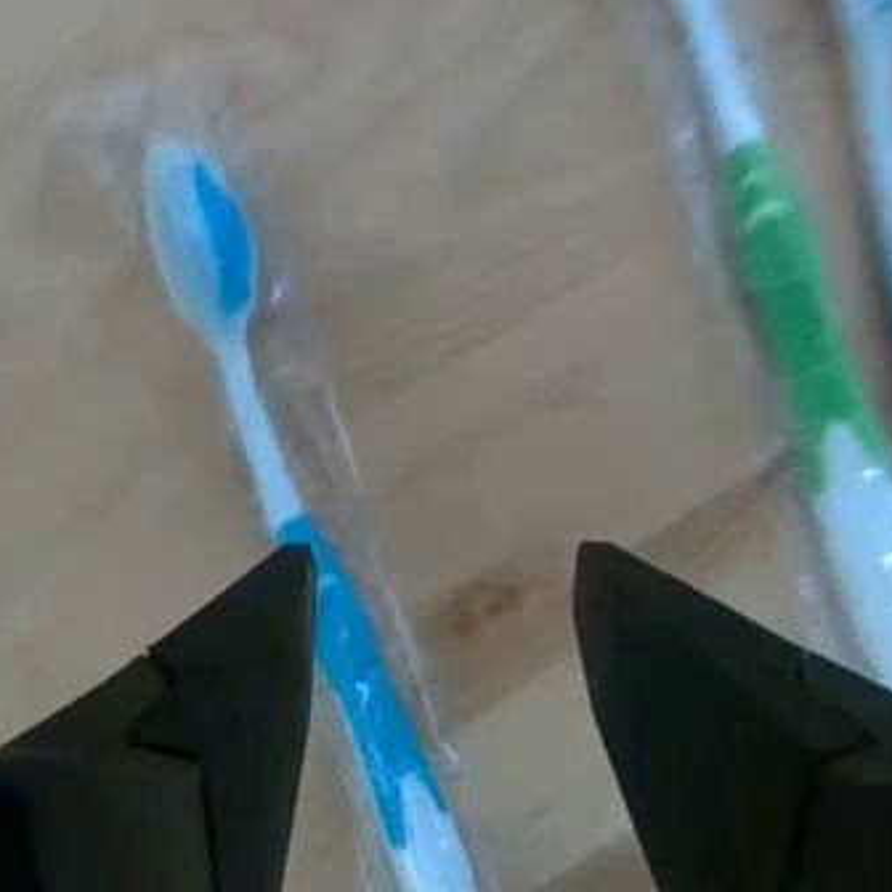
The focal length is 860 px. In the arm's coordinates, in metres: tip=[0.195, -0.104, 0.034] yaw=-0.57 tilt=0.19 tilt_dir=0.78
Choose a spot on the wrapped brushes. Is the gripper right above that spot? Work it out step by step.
Wrapped brushes: at (274, 468)
Where the gripper would land: (406, 489)
Gap right in the picture ≈ -0.023 m
Gap up in the picture ≈ 0.004 m
Picture right, in the arm's axes = (cos(yaw), sin(yaw)) = (cos(-0.57), sin(-0.57)) = (0.842, -0.540)
Picture up, in the arm's axes = (-sin(yaw), cos(yaw)) = (0.540, 0.842)
Move = gap right × picture right + gap up × picture up = -0.023 × (0.842, -0.540) + 0.004 × (0.540, 0.842) = (-0.017, 0.016) m
New position = tip + move = (0.195, -0.104) + (-0.017, 0.016) = (0.178, -0.088) m
Distance to move = √((-0.017)² + 0.016²) = 0.023 m
Lined up (within 0.02 m)? 0.023 ≥ 0.02, so no
